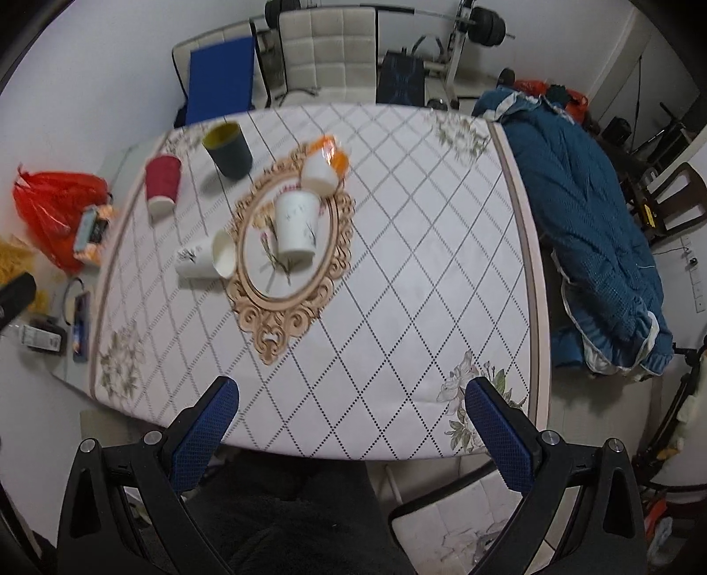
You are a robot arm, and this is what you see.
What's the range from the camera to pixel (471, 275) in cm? 39.6
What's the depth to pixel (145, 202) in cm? 45.6
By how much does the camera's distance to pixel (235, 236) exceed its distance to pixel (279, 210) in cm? 5.7
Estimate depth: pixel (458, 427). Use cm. 33.9
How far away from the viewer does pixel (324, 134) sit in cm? 47.5
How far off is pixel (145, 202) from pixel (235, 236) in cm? 29.5
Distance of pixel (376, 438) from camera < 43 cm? yes
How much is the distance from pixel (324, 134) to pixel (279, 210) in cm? 23.8
